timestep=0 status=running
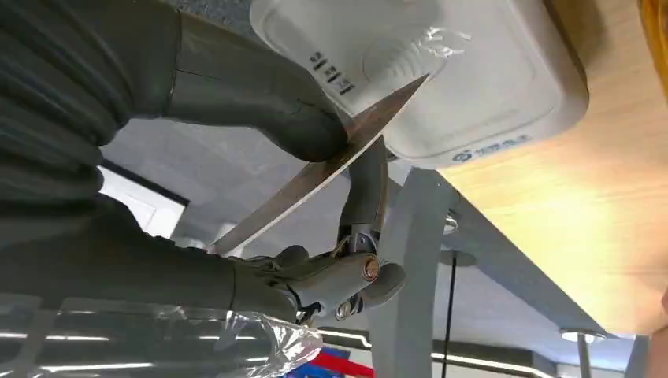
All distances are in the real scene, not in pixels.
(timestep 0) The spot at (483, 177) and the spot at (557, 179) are 4.5 centimeters apart.
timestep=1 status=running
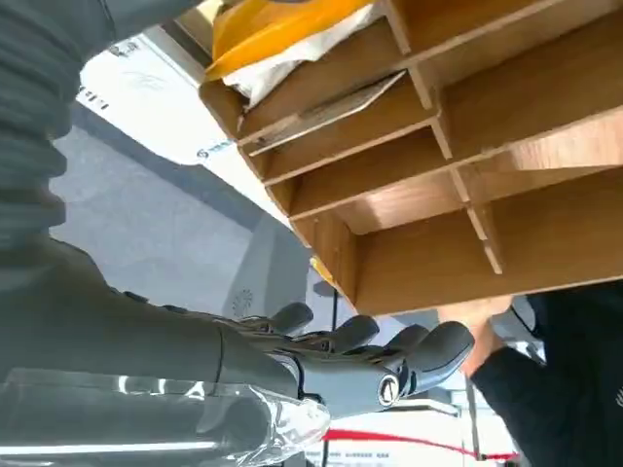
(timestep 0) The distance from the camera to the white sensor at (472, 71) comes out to 12.7 centimeters.
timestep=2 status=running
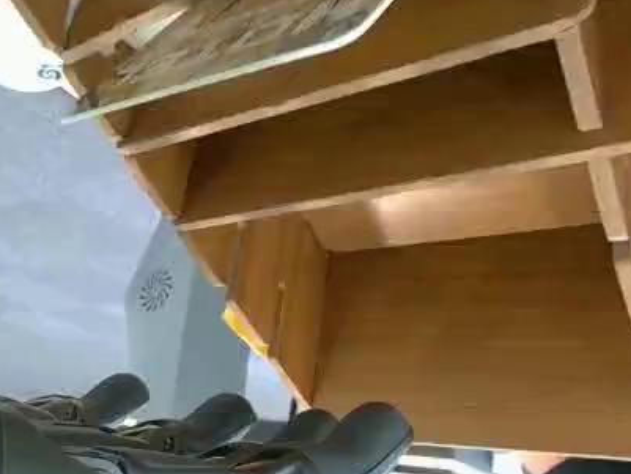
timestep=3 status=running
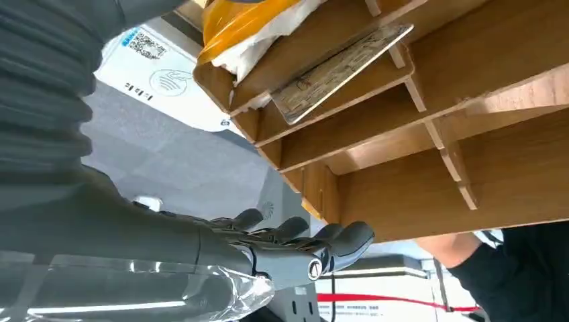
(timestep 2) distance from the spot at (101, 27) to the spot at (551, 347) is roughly 13.2 centimeters
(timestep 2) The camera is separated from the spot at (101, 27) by 13.5 centimeters.
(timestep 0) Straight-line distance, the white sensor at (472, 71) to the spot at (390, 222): 127.9 centimeters.
